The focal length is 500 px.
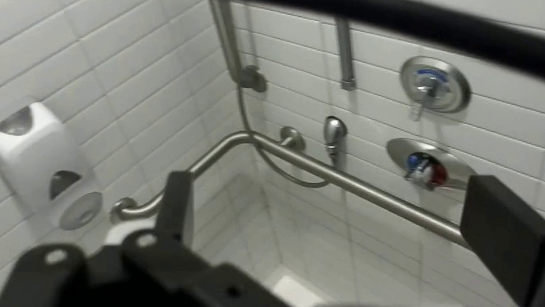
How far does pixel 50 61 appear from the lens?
1020 millimetres

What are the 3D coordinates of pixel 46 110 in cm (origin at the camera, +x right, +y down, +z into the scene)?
(-47.8, -9.1, 101.6)

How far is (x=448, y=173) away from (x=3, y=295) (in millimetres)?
1096

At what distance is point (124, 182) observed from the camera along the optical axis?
1323mm

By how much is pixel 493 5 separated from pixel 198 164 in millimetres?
911

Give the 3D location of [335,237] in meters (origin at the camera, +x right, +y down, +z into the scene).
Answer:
(0.210, 0.281, 1.689)

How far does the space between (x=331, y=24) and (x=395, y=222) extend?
1.991 feet

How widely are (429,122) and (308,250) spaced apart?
3.205ft

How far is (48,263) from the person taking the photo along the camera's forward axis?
9.9cm

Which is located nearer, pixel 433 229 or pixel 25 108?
pixel 25 108

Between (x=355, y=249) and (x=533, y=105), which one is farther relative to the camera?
(x=355, y=249)

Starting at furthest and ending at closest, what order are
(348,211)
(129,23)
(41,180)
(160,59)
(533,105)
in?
(348,211) → (160,59) → (129,23) → (41,180) → (533,105)

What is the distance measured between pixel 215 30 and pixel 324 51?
360mm

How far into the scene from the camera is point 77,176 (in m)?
1.07

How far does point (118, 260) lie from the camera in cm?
10.9

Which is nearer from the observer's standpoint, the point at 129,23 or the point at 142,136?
the point at 129,23

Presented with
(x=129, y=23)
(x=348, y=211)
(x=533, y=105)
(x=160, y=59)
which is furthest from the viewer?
(x=348, y=211)

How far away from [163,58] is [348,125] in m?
0.50

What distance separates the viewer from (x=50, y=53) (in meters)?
1.01

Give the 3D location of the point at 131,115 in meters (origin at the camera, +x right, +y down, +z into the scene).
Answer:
(-0.362, -0.098, 1.244)

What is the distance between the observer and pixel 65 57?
3.418 feet

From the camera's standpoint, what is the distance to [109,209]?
1.31m

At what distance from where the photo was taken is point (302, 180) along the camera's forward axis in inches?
59.58
